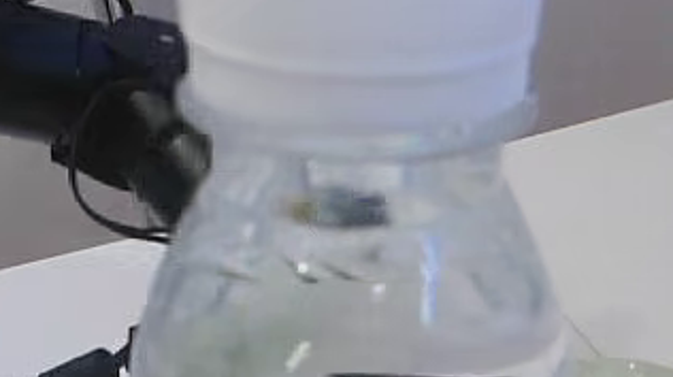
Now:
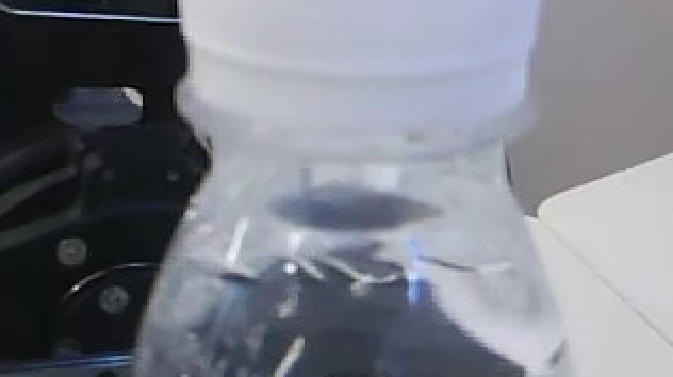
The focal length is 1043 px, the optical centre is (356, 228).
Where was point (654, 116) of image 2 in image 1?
[560, 90]
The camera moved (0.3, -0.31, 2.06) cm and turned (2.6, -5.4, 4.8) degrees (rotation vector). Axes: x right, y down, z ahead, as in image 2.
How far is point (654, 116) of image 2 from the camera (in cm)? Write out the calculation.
In image 1: (560, 90)
Lens distortion: small
Corrected for the turn = (560, 90) rotated by (-2.6, 5.4, -4.8) degrees = (652, 114)
Shift in x = 652 − 654 = -2 px, too small to triangulate
Depth by eye ≈ 151.3 cm
